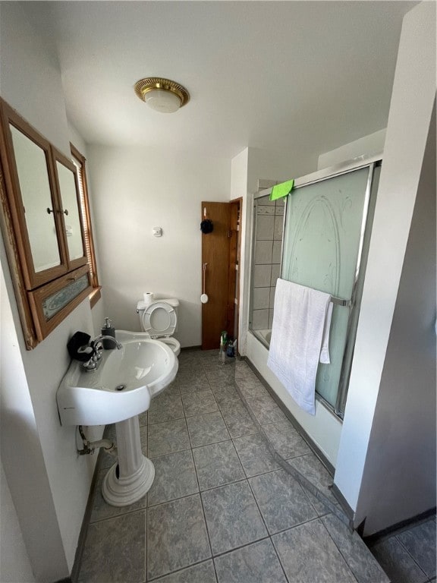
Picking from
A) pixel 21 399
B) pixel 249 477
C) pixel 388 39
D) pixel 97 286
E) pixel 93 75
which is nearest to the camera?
pixel 21 399

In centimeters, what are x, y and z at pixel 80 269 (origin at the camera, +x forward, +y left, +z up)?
(127, 77, 12)

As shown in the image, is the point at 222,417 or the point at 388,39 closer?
the point at 388,39

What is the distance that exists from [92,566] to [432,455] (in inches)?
71.7

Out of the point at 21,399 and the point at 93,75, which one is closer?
the point at 21,399

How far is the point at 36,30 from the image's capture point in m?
0.93

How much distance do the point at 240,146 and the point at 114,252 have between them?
168cm

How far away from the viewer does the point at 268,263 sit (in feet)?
8.09

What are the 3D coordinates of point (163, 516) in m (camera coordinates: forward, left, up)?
(1.27, 0.30, -1.24)

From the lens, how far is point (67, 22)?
2.97 feet

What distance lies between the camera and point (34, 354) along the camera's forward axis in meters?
0.80

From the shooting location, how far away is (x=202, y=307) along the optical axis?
9.41 ft

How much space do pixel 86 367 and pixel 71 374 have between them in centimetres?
10

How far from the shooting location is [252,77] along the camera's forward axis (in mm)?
1219

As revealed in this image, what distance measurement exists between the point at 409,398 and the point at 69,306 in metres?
1.67

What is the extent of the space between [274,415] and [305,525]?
29.2 inches

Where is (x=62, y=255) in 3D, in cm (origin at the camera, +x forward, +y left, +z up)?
(104, 71, 16)

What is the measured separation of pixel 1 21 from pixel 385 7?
1308mm

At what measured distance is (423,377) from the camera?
1086 millimetres

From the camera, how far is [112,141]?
213 cm

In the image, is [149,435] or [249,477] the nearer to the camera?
[249,477]

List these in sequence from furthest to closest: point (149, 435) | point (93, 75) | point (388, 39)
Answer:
point (149, 435)
point (93, 75)
point (388, 39)

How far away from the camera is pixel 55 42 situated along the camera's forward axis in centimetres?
100
